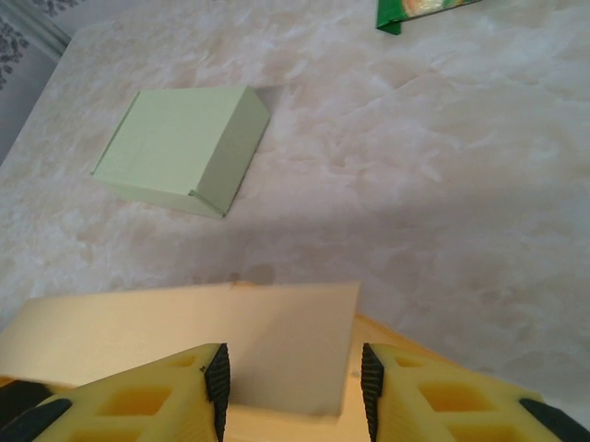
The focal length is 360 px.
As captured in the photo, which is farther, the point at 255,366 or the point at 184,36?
the point at 184,36

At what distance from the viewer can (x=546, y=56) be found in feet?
0.771

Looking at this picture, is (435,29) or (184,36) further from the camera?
(184,36)

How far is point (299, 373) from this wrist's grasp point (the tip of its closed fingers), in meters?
0.003

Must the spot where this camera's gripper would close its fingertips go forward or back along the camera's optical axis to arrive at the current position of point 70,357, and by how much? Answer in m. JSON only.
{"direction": "forward", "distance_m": 0.045}

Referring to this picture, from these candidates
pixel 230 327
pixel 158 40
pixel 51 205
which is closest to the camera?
pixel 230 327

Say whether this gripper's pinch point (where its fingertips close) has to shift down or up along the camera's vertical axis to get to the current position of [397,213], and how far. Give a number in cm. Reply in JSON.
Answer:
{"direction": "up", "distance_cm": 4.3}

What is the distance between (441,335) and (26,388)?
0.205m

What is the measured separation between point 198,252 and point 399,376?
24.9 centimetres

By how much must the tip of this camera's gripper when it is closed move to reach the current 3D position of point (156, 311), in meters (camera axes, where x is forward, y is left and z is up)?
(0.043, 0.053, 0.002)

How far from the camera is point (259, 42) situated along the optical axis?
38.4 centimetres

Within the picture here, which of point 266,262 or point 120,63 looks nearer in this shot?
point 266,262

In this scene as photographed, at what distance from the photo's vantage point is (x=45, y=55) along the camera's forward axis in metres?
0.657

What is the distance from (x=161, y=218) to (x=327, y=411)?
289 mm

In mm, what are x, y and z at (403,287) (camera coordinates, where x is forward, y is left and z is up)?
(216, -64, -37)

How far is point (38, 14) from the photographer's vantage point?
623 mm

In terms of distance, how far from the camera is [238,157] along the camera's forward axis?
300 mm

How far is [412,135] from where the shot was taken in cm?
25.5

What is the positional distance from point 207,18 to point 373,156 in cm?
33.1

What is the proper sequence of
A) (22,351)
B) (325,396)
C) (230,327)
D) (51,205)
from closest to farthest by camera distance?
(325,396) < (230,327) < (22,351) < (51,205)

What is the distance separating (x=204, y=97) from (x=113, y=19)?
1.406ft

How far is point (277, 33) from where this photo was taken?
0.377 m

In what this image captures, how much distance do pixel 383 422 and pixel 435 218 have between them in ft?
0.556

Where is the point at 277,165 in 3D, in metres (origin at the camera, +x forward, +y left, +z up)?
(0.300, 0.014, 0.049)

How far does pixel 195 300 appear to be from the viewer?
0.429ft

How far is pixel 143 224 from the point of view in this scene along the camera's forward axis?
346 mm

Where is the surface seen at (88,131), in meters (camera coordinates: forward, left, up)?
(0.472, 0.271, 0.123)
